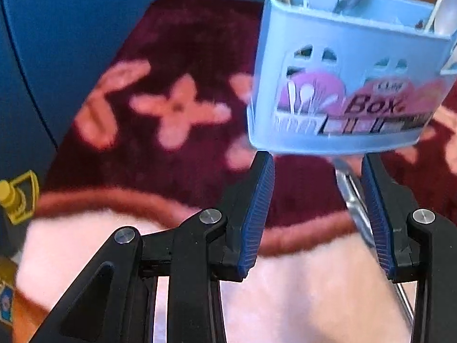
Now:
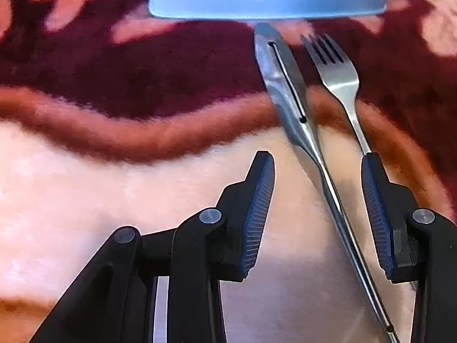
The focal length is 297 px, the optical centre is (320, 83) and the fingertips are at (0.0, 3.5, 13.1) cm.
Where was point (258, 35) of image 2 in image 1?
[337, 170]
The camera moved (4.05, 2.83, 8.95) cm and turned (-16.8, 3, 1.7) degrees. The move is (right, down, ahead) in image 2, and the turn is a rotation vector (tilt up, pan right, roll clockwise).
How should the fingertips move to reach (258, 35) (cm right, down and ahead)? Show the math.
In image 1: (337, 170)
Lens distortion: small
Corrected for the turn = (337, 170) rotated by (16.8, -3, -1.7) degrees = (322, 80)
Disparity in x = 322 − 258 = 64 px
Pixels from centre = 322 − 320 = 2 px
Depth = (focal length × move right − pixels from centre × move ahead) ÷ disparity = (297 × 4.05 − 2 × 8.95) ÷ 64 = (1202.85 − 17.9) ÷ 64 = 1184.95 ÷ 64 = 18.5 cm
Right of the camera ≈ -4.0 cm
Down from the camera ≈ -3.0 cm
Offset = (right, down, depth) − fingertips = (-4.0, -3.0, 18.5) − (0.0, 3.5, 13.1) = (-4.0, -6.5, 5.4) cm
Is that point where the fingertips would close? no
